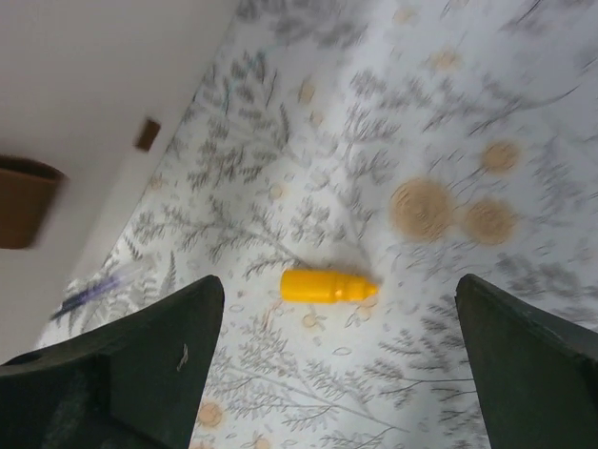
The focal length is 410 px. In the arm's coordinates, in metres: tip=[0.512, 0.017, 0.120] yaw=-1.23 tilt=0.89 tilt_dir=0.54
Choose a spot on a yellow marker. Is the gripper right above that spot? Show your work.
Yellow marker: at (308, 285)
Where the gripper would land: (386, 260)
Error right in the picture ≈ -0.048 m
Error up in the picture ≈ -0.015 m
Picture right, in the arm's axes = (cos(yaw), sin(yaw)) = (cos(-1.23), sin(-1.23)) = (0.334, -0.942)
Picture up, in the arm's axes = (-sin(yaw), cos(yaw)) = (0.942, 0.334)
Move = error right * picture right + error up * picture up = -0.048 * (0.334, -0.942) + (-0.015) * (0.942, 0.334) = (-0.030, 0.040) m
Goal = tip + move = (0.512, 0.017) + (-0.030, 0.040) = (0.482, 0.057) m
Distance to move = sqrt((-0.030)^2 + 0.040^2) = 0.050 m
Lined up (within 0.02 m)? 0.050 >= 0.02, so no
